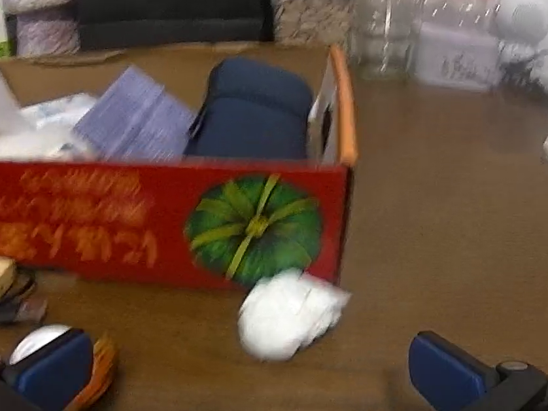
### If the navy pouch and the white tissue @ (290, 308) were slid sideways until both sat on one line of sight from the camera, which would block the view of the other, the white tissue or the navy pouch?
The white tissue.

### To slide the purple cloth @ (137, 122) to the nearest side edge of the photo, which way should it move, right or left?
Left.

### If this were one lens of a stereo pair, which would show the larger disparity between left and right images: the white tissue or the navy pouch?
The white tissue.

